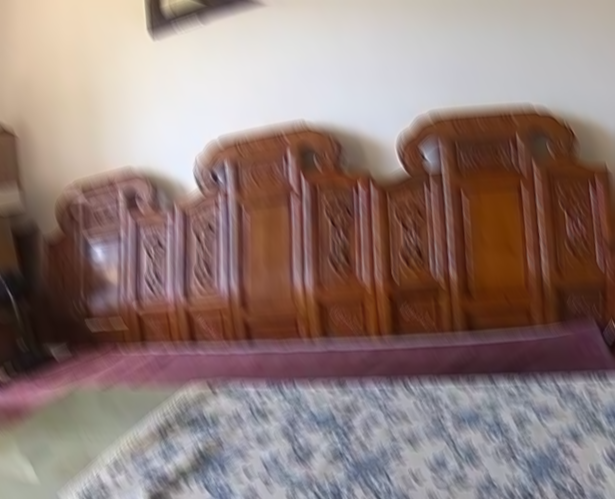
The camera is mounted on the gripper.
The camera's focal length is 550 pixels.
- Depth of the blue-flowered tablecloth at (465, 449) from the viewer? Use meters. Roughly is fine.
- 0.7 metres
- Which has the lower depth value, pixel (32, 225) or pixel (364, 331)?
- pixel (364, 331)
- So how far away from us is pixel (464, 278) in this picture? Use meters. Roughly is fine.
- 1.5 metres
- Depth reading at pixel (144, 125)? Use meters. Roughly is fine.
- 2.0 metres
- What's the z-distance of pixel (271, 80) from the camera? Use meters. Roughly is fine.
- 1.8 metres
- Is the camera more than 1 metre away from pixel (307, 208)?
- yes
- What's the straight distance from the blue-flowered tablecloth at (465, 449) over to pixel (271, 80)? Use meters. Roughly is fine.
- 1.4 metres
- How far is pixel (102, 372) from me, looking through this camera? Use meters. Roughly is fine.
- 1.7 metres
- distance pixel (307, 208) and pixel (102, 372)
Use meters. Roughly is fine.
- 0.8 metres
